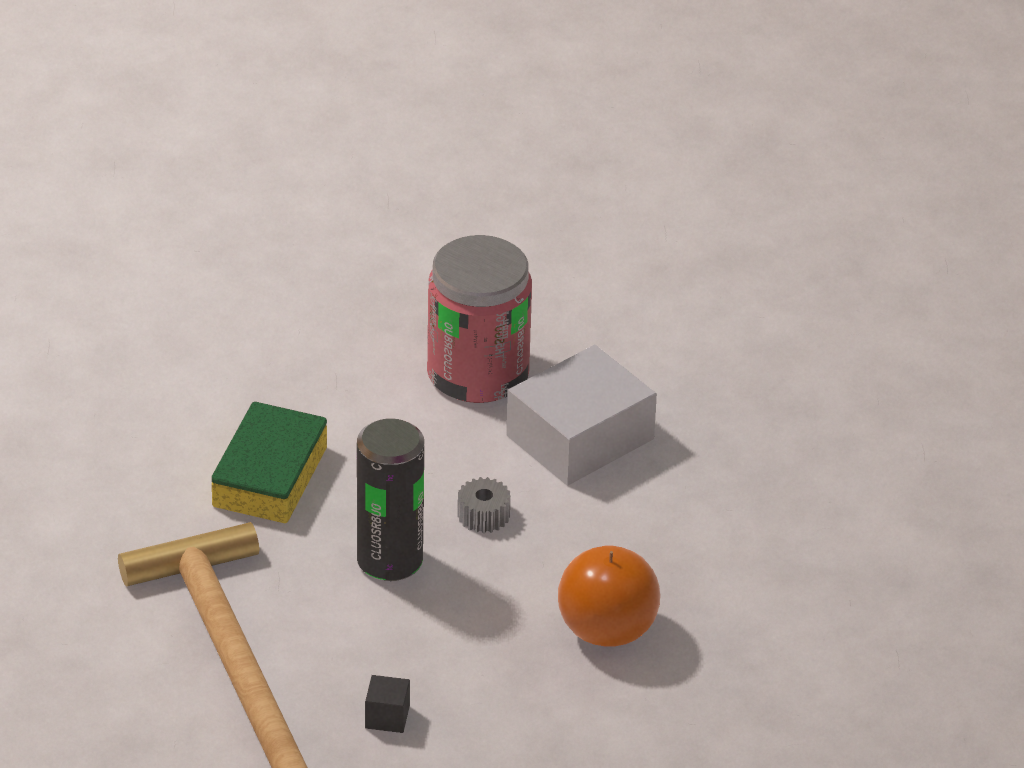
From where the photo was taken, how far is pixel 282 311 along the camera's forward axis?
3624 millimetres

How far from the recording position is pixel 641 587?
3.284 metres

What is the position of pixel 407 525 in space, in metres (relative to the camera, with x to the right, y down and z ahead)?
(-0.083, 0.112, 3.334)

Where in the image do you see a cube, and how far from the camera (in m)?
(387, 703), 3.229 m

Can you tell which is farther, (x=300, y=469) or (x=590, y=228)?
(x=590, y=228)

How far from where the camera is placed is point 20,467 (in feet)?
11.371

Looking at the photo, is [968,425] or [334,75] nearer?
[968,425]

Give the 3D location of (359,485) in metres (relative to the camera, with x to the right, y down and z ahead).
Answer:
(-0.120, 0.080, 3.322)

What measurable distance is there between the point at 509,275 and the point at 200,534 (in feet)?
1.116

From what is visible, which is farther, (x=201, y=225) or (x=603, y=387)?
(x=201, y=225)

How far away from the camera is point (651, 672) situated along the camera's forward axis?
3.303 m

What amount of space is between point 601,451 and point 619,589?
22.0 centimetres

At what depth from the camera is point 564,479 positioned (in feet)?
11.361

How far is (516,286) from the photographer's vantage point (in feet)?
11.387

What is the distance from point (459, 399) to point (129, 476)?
286mm

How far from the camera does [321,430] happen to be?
11.355ft

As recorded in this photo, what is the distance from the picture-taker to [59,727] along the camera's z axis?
3.243 metres

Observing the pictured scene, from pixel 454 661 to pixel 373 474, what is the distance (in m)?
0.160

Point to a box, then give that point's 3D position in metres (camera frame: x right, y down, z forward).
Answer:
(581, 414), at (0.057, 0.025, 3.453)
